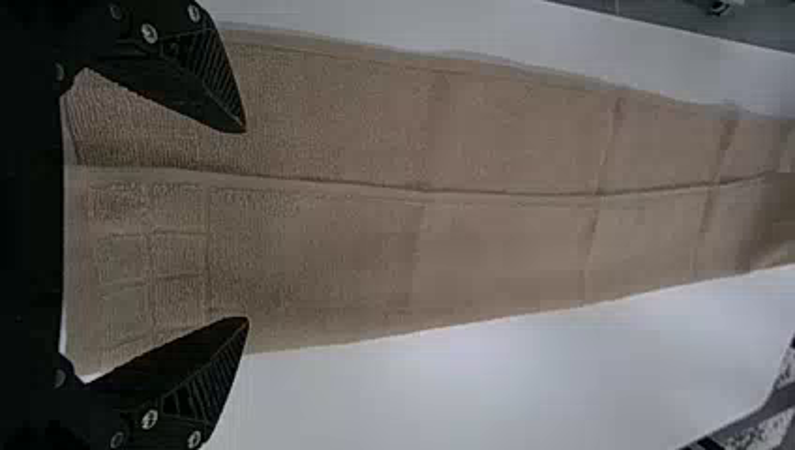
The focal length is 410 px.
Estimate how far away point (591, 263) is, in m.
0.416
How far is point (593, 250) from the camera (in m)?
0.410
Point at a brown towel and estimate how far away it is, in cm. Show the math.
Location: (439, 192)
Endpoints: (409, 56), (440, 324)
Size in the image = √((440 − 409)² + (324 − 56)²) = 270 px
Actual size ≈ 21.6 cm
Depth = focal length × actual size ÷ size in the image = 410 × 21.6 ÷ 270 = 32.8 cm
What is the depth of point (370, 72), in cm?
26.6
